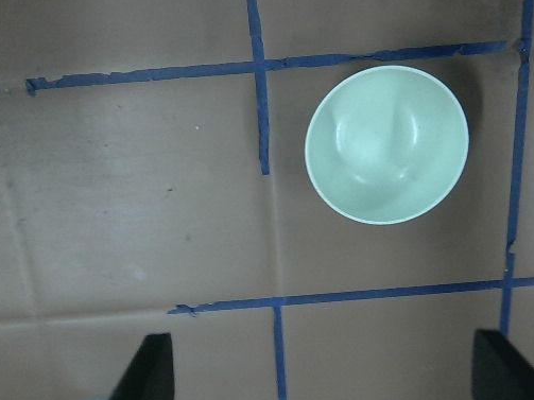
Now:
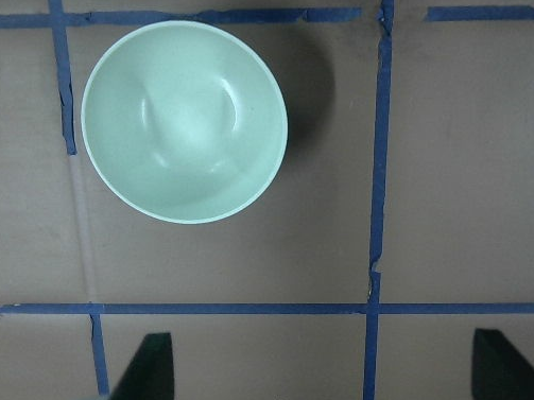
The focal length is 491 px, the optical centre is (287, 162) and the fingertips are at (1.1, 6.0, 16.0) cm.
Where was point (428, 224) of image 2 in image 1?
out of view
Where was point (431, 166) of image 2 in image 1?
out of view
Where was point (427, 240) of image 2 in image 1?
out of view
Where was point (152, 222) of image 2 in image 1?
[342, 225]
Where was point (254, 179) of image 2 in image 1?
[431, 186]
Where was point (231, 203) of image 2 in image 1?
[417, 206]
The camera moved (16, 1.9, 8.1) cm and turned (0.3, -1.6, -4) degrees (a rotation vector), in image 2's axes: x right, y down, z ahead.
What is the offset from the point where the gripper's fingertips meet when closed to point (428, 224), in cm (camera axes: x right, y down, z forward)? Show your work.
Same point in image 1: out of view, so can't triangulate
Depth by eye ≈ 39.2 cm
Right of the camera = (x − centre x) × depth ÷ focal length = (428 − 287) × 39.2 ÷ 491 = 11.3 cm
Down from the camera = (y − centre y) × depth ÷ focal length = (224 − 162) × 39.2 ÷ 491 = 4.9 cm
Offset = (right, down, depth) − fingertips = (11.3, 4.9, 39.2) − (1.1, 6.0, 16.0) = (10.2, -1.1, 23.2) cm
Would the fingertips close on that exact spot? no
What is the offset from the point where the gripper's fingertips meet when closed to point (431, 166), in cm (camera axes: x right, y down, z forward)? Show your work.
Same point in image 1: out of view, so can't triangulate
Depth by eye ≈ 37.8 cm
Right of the camera = (x − centre x) × depth ÷ focal length = (431 − 287) × 37.8 ÷ 491 = 11.1 cm
Down from the camera = (y − centre y) × depth ÷ focal length = (166 − 162) × 37.8 ÷ 491 = 0.3 cm
Offset = (right, down, depth) − fingertips = (11.1, 0.3, 37.8) − (1.1, 6.0, 16.0) = (10.0, -5.7, 21.8) cm
Would the fingertips close on that exact spot? no
